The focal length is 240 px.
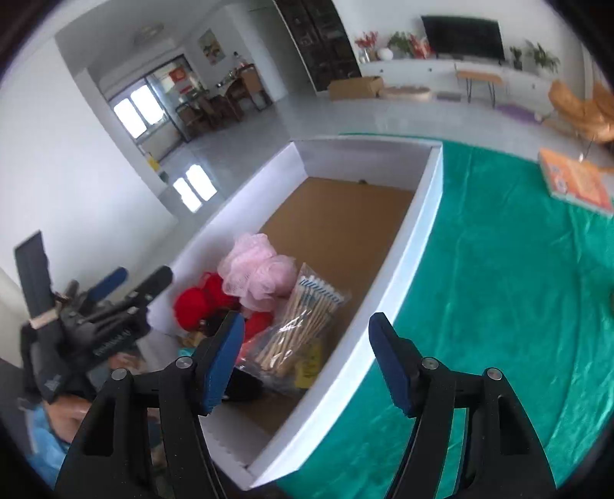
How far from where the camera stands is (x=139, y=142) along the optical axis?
11.652 ft

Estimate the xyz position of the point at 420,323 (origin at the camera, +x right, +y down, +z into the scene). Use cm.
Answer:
(13.7, 8.2, 24.7)

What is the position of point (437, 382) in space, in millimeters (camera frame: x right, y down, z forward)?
(45, 43, 62)

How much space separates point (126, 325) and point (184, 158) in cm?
398.6

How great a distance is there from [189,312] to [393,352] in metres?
0.296

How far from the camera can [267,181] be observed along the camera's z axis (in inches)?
17.75

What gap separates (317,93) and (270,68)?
1274 mm

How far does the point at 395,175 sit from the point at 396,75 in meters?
2.624

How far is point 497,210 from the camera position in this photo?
0.285m

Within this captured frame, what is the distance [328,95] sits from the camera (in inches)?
105.39

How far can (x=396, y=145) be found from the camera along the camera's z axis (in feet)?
1.045

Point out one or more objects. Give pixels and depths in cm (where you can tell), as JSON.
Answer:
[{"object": "box", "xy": [406, 245], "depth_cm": 21.5}, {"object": "puff", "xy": [257, 272], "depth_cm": 26.4}, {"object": "green cloth", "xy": [498, 291], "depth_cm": 22.1}, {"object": "orange book", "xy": [576, 184]}]

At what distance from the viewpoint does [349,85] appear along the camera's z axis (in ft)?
7.135

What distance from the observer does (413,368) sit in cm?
7.1

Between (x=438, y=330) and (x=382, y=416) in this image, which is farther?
(x=438, y=330)

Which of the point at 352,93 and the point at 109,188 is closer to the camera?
the point at 109,188

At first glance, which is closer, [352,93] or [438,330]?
[438,330]

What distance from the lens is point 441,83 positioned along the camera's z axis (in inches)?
66.57
